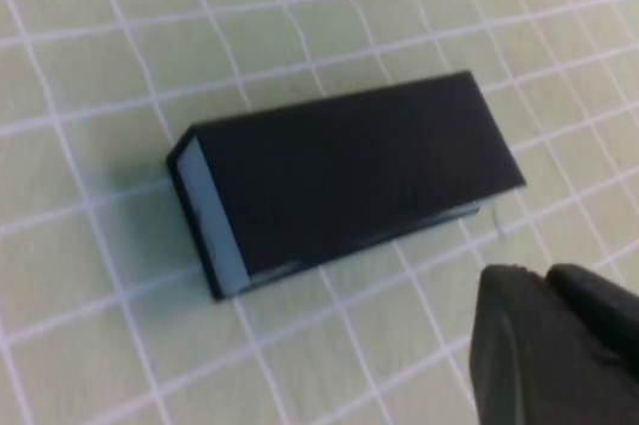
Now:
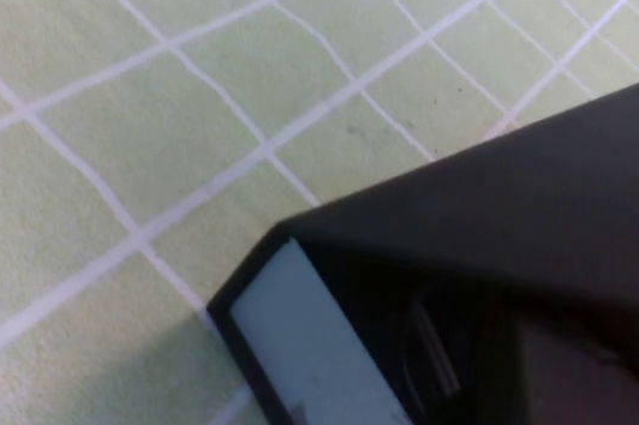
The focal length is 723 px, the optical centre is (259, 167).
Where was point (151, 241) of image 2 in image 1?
[159, 106]
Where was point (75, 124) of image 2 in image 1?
[143, 42]
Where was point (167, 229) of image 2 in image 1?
[168, 103]
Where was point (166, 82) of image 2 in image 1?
[197, 35]
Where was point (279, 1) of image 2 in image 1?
[285, 9]
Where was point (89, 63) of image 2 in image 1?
[162, 14]
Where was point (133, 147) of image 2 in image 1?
[167, 61]
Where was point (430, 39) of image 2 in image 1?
[376, 55]
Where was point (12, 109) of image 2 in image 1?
[117, 27]
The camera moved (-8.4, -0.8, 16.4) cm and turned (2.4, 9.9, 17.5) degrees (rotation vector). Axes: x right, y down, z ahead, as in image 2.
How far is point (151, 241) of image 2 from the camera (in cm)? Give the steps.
Same point in image 1: (159, 106)
Lens distortion: small
With the camera's turn undone = (159, 106) rotated by (-2.4, -9.9, -17.5) degrees = (20, 188)
Disparity in x = 20 - 151 = -131 px
Pixels from centre = 20 - 259 = -239 px
Depth = (focal length × move right - pixels from centre × move ahead) / disparity = (723 × (-8.4) - (-239) × 16.4) / (-131) = (-6073.2 - (-3919.6)) / (-131) = -2153.6 / (-131) = 16.4 cm
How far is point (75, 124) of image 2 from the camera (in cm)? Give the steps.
Same point in image 1: (143, 42)
Lens distortion: small
With the camera's turn undone = (143, 42) rotated by (-2.4, -9.9, -17.5) degrees = (-17, 129)
Disparity in x = -17 - 75 = -92 px
Pixels from centre = -17 - 259 = -276 px
Depth = (focal length × move right - pixels from centre × move ahead) / disparity = (723 × (-8.4) - (-276) × 16.4) / (-92) = (-6073.2 - (-4526.4)) / (-92) = -1546.8 / (-92) = 16.8 cm
